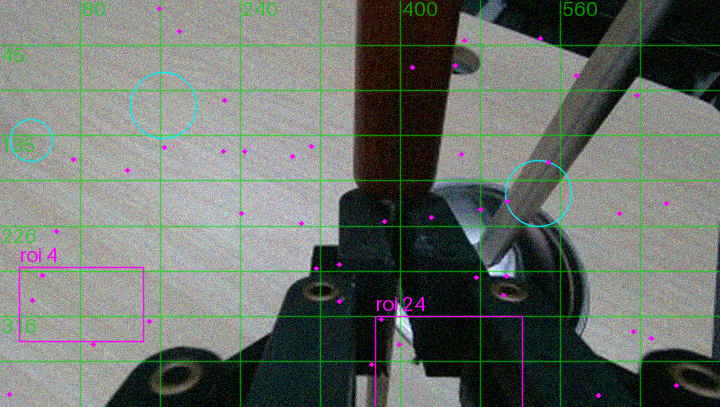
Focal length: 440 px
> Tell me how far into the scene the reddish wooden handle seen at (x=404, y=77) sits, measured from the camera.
3.1 inches.
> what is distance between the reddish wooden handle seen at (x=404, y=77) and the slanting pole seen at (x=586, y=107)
5.0 inches.
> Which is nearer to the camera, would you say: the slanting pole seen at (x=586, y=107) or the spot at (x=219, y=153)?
The slanting pole seen at (x=586, y=107).
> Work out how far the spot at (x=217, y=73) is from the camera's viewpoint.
15.5 inches.
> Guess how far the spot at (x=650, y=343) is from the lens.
11.1 inches.
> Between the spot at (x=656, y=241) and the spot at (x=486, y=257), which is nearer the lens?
The spot at (x=486, y=257).
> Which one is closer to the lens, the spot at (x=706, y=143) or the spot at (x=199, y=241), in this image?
The spot at (x=199, y=241).
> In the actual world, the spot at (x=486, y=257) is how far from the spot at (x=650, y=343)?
4.8 inches.
